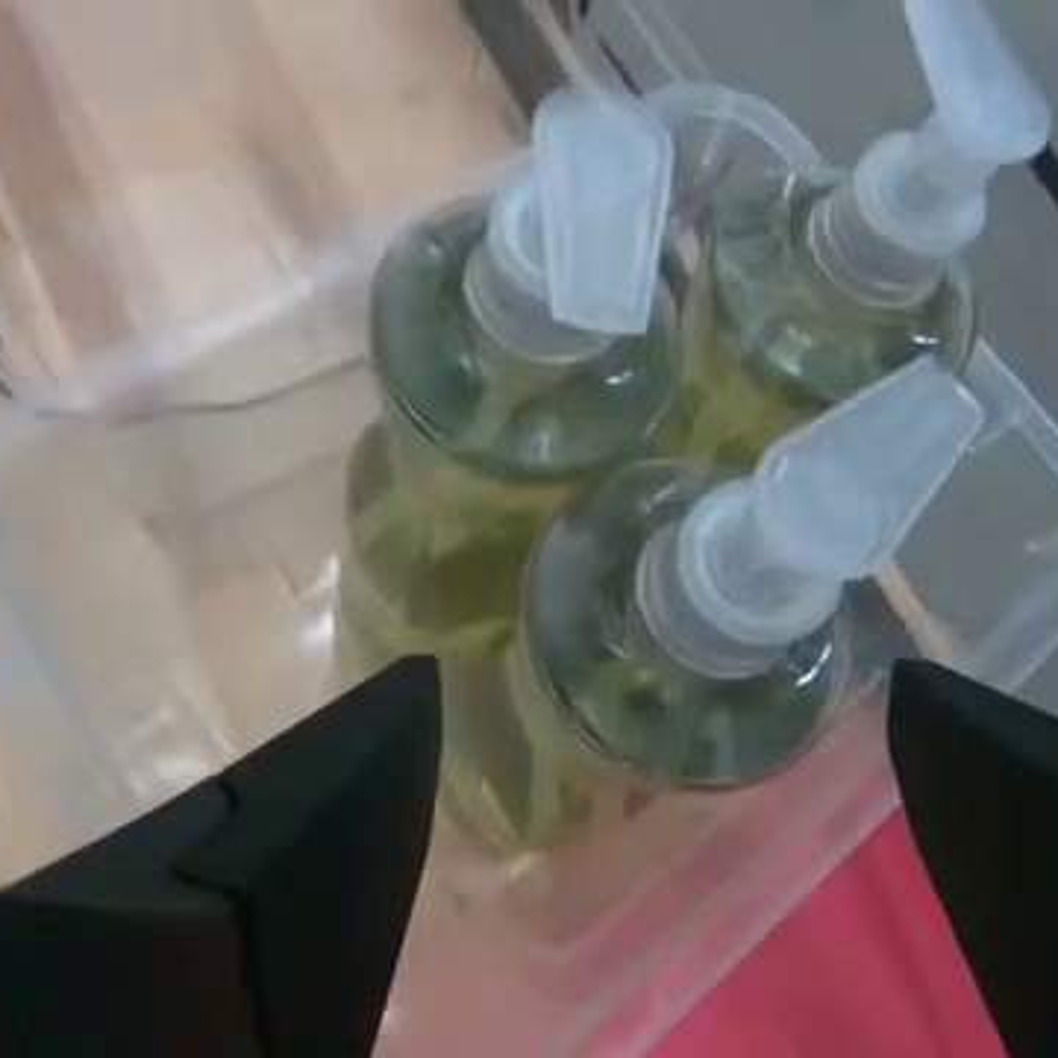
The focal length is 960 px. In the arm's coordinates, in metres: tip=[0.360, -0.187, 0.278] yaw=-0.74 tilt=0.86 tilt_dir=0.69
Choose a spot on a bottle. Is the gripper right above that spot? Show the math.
Bottle: pixel (833, 292)
Going straight down, the gripper lands at: (486, 926)
Offset right in the image ≈ 0.042 m
Offset up in the image ≈ 0.090 m
Image right, in the arm's axes = (cos(yaw), sin(yaw)) = (cos(-0.74), sin(-0.74)) = (0.738, -0.674)
Image up, in the arm's axes = (-sin(yaw), cos(yaw)) = (0.674, 0.738)
Move = offset right * image right + offset up * image up = 0.042 * (0.738, -0.674) + 0.090 * (0.674, 0.738) = (0.092, 0.038) m
Target = tip + move = (0.360, -0.187) + (0.092, 0.038) = (0.452, -0.149) m
Length of the move = sqrt(0.092^2 + 0.038^2) = 0.100 m
Lined up (within 0.02 m)? 0.100 >= 0.02, so no
